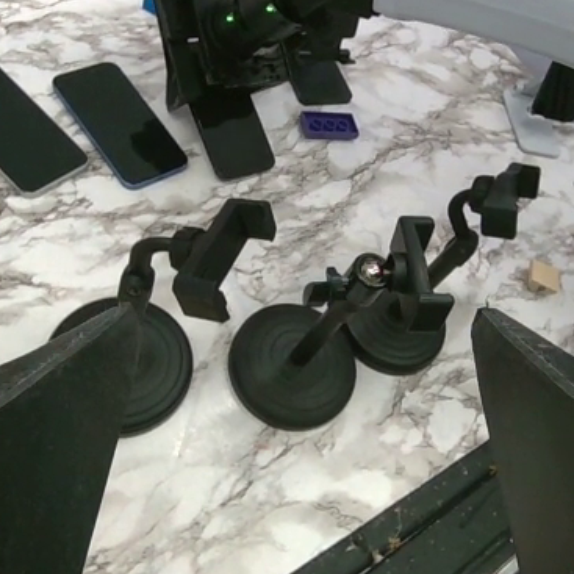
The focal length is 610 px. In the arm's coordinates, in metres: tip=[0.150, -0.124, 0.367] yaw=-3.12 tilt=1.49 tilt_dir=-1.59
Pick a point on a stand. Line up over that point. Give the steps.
Stand: pixel (391, 347)
Where the gripper would land: (146, 545)
Offset right in the image ≈ 0.192 m
Offset up in the image ≈ 0.174 m
Image right, in the arm's axes = (cos(yaw), sin(yaw)) = (cos(-3.12), sin(-3.12)) = (-1.000, -0.022)
Image up, in the arm's axes = (-sin(yaw), cos(yaw)) = (0.022, -1.000)
Move = offset right × image right + offset up × image up = 0.192 × (-1.000, -0.022) + 0.174 × (0.022, -1.000) = (-0.188, -0.178) m
New position = tip + move = (0.150, -0.124) + (-0.188, -0.178) = (-0.038, -0.302) m
Length of the move = √((-0.188)² + (-0.178)²) = 0.259 m
Lined up before the move (within 0.02 m)? 0.259 ≥ 0.02, so no
